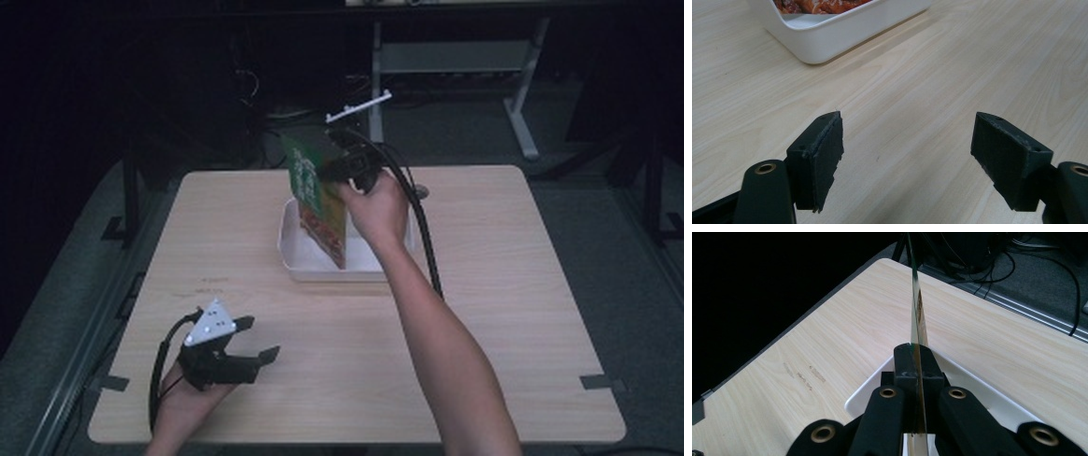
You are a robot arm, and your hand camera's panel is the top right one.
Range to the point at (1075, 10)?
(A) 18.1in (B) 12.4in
B
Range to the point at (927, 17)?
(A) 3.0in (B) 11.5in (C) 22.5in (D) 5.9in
B
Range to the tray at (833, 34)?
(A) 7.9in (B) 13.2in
A
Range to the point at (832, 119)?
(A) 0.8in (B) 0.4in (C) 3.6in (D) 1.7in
C
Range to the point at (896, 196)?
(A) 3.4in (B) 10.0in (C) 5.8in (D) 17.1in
C
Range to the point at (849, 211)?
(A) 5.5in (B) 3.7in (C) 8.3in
A
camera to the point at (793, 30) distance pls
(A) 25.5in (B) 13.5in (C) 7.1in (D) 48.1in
C
